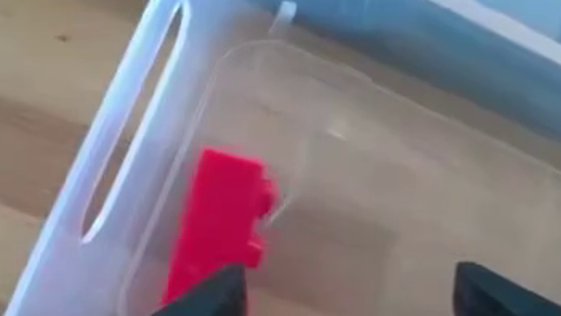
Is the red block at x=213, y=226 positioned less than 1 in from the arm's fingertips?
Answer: no
